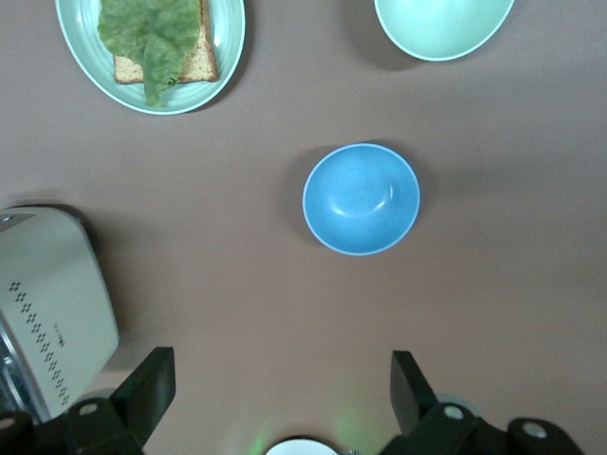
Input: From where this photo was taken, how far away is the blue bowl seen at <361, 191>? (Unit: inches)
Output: About 18.3 in from the camera.
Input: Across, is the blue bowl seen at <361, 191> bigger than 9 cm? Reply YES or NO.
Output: YES.
